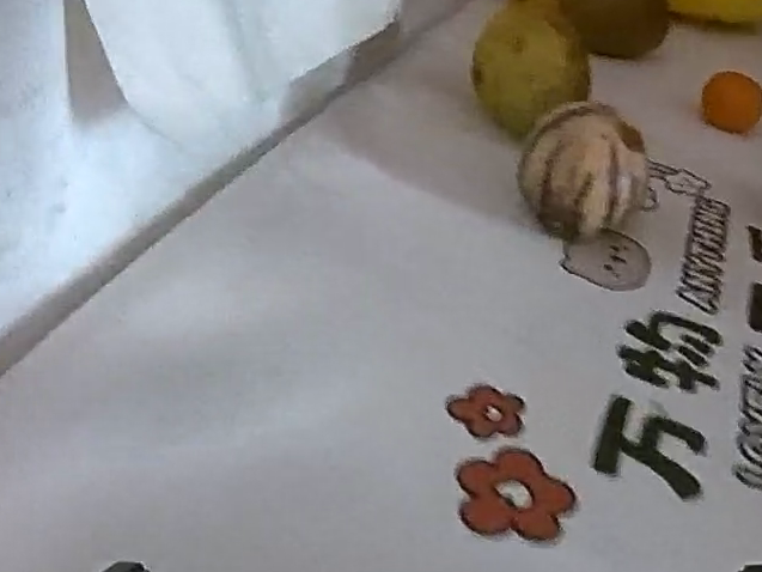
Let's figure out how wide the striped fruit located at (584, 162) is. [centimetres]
I'd put it at 4.6 centimetres.
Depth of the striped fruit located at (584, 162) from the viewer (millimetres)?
Maybe 298 millimetres.
